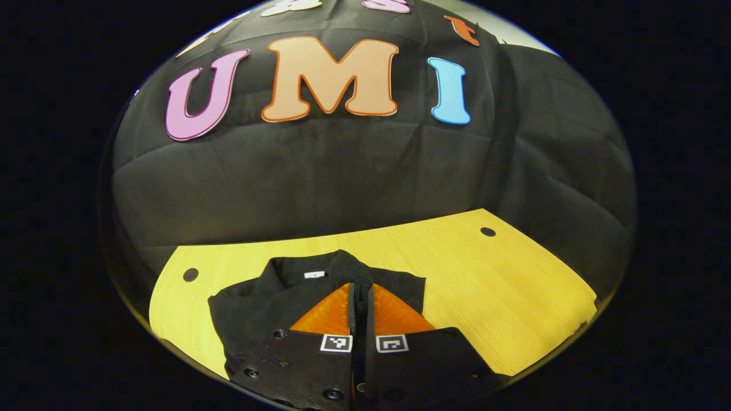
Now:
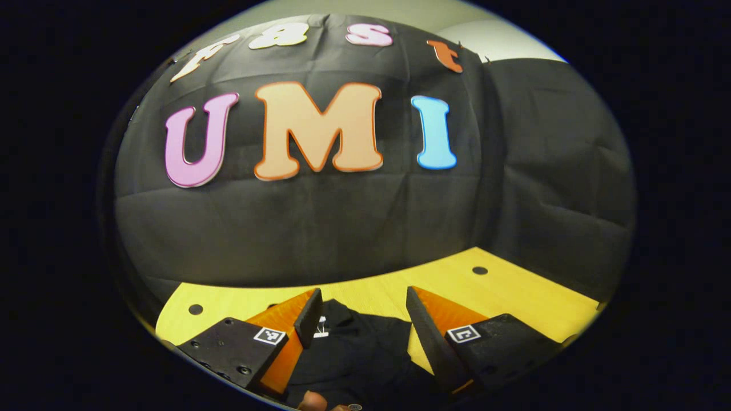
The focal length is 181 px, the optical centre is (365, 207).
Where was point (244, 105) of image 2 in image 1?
[255, 58]
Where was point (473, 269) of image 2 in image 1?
[481, 230]
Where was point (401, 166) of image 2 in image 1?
[415, 117]
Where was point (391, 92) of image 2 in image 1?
[408, 50]
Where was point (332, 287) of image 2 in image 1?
[339, 237]
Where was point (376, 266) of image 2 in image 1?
[384, 218]
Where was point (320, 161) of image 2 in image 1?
[333, 104]
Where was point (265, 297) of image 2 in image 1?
[265, 251]
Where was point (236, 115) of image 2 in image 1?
[245, 67]
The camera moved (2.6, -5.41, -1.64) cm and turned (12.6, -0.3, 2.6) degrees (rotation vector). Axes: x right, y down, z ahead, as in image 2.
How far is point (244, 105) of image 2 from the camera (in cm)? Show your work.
Same point in image 1: (255, 58)
Lens distortion: too large to triangulate
Depth by eye ≈ 33.4 cm
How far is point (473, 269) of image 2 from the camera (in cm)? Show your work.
Same point in image 1: (481, 230)
Lens distortion: too large to triangulate
Depth by eye ≈ 45.8 cm
